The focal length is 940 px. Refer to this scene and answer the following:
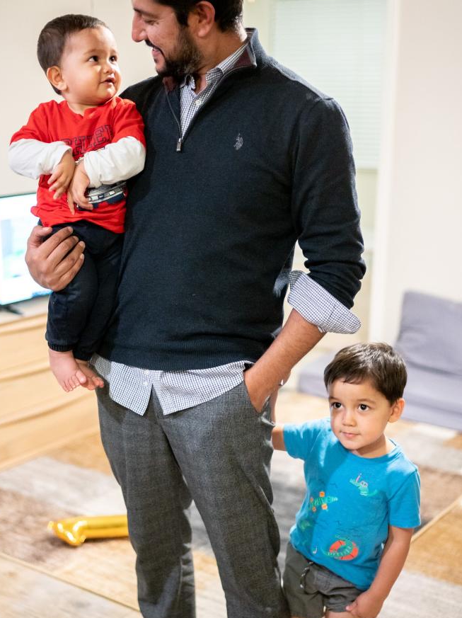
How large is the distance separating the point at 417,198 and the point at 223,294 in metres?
3.20

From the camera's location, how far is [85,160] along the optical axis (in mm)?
1737

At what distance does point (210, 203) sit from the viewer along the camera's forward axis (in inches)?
66.0

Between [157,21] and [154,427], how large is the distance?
2.44ft

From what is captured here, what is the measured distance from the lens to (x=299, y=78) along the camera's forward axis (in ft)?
5.60

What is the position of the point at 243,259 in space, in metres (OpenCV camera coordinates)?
(0.02, -0.09, 1.70)

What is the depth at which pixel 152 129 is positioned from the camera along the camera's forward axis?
5.85ft

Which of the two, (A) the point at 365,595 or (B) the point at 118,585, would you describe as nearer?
(A) the point at 365,595

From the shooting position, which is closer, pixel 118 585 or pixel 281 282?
pixel 281 282

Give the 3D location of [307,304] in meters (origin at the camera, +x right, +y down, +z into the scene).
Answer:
(0.13, -0.01, 1.65)

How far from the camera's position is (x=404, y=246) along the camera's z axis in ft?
15.7

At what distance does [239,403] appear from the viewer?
1.73 metres

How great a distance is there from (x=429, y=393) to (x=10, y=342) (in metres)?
1.91

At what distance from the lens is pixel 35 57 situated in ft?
13.3

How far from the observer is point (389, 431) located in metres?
4.15

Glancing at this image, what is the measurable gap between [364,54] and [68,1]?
2.16 metres

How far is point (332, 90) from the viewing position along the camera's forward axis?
586 centimetres

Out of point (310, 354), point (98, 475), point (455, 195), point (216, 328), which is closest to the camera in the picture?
point (216, 328)

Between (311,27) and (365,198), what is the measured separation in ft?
3.52

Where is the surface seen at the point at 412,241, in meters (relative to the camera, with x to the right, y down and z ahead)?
(0.90, -0.34, 4.77)

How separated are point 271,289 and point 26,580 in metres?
1.46

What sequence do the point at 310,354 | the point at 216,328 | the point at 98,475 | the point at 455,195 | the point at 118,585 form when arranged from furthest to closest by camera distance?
1. the point at 310,354
2. the point at 455,195
3. the point at 98,475
4. the point at 118,585
5. the point at 216,328

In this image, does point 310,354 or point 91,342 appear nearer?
point 91,342
